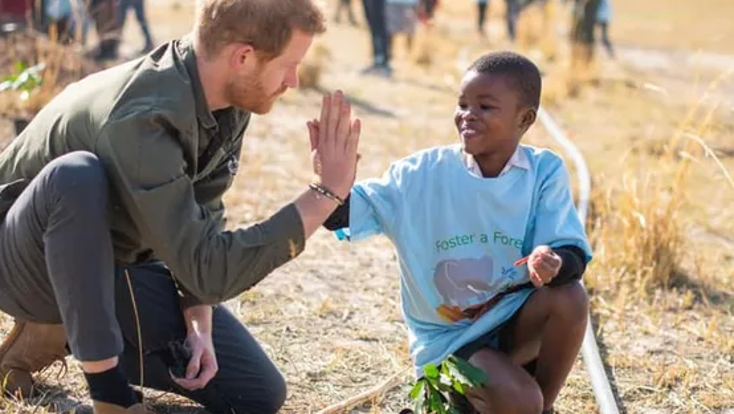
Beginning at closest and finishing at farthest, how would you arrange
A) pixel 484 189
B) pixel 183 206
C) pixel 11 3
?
pixel 183 206 < pixel 484 189 < pixel 11 3

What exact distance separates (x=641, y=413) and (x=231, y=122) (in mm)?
1624

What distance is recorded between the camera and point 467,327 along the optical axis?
9.70 ft

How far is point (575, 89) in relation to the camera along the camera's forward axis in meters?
10.5

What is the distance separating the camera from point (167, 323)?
298 centimetres

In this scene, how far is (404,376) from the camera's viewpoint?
3455 mm

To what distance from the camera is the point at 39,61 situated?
6982 mm

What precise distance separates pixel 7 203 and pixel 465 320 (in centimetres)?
126

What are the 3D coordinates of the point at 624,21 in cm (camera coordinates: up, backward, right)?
(491, -2816, 684)

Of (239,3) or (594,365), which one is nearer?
(239,3)

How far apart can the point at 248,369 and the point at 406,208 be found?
642mm

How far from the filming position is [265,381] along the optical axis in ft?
9.87

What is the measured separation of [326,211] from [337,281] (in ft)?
6.15

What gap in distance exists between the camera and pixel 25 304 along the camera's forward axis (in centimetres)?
274

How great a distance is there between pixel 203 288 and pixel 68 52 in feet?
16.4

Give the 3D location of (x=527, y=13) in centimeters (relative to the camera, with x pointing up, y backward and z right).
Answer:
(256, -1408, 214)

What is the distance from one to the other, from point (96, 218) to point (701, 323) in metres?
2.63

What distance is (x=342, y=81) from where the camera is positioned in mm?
10231

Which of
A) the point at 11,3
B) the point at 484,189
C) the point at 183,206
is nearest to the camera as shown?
the point at 183,206

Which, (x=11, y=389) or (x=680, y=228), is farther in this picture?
(x=680, y=228)

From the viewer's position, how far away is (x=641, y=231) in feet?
15.1

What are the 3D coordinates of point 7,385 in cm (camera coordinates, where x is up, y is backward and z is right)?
(-49, -293, -100)
